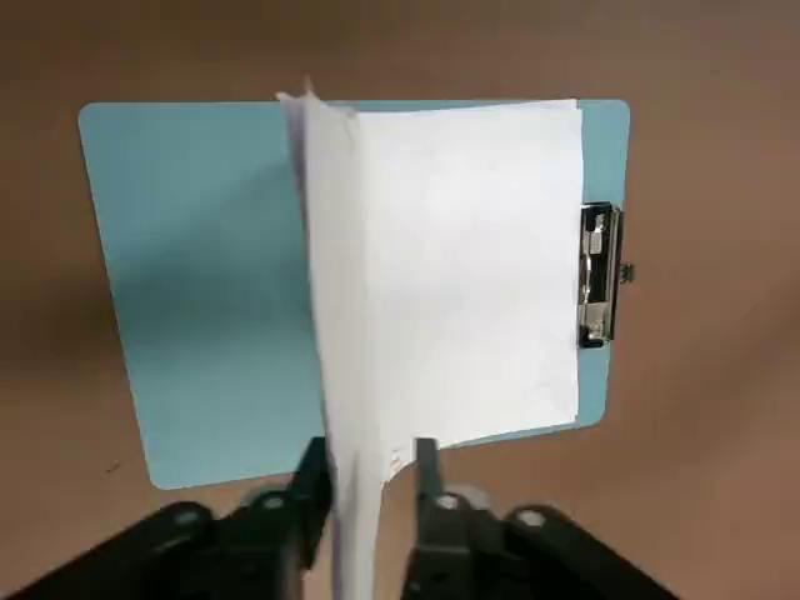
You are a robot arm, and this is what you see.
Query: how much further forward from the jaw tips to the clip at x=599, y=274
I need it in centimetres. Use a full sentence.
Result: Moving straight along its axis, the tool tip reaches the level of the clip at x=599, y=274 after 17.5 cm.
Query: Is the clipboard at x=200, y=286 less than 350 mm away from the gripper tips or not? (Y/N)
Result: Y
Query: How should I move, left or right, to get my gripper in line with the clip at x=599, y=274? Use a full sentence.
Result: Relative to my fingers, the clip at x=599, y=274 is on my right.
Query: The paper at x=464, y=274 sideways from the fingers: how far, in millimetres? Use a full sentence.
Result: Compared with the fingertips, the paper at x=464, y=274 sits off to the side by 44 mm right.
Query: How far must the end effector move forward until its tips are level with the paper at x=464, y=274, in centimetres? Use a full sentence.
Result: The axial distance from the jaws to the paper at x=464, y=274 is 15.6 cm.
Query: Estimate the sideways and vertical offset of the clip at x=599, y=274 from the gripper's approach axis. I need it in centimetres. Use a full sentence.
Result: To line the gripper up with the clip at x=599, y=274 in its own frame, it should move 13.6 cm right and 5.1 cm up.
